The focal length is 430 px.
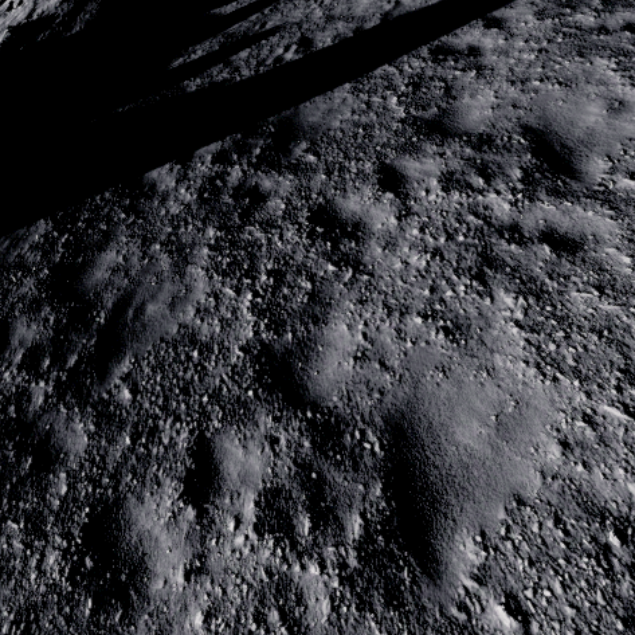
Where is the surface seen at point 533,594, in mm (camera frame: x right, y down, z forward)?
(1390, 1763, 2735)

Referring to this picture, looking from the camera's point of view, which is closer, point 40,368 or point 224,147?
point 40,368

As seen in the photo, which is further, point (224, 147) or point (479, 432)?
point (224, 147)

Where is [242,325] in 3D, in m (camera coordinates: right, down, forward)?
(-0.84, 0.08, 5.01)

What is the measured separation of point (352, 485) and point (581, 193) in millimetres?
3729

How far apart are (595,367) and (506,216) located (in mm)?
1911

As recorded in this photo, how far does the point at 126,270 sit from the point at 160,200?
1487 millimetres

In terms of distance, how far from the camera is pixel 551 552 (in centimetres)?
281

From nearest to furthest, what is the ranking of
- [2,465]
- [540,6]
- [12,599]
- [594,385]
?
[594,385] < [12,599] < [2,465] < [540,6]

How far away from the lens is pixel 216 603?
347cm

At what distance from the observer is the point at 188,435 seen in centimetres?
443

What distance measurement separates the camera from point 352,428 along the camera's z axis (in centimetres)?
383

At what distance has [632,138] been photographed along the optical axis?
4445mm

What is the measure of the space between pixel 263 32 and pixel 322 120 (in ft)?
18.1

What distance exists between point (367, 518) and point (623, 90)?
573cm

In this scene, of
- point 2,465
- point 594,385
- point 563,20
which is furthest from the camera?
point 563,20

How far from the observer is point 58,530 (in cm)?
433

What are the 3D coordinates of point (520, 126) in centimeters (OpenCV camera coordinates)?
(261, -245, 523)

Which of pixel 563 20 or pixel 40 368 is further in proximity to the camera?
pixel 563 20

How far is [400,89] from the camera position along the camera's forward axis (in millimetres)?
6782

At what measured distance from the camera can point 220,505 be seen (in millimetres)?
3907

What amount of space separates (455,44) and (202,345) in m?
6.48

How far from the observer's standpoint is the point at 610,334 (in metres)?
3.41
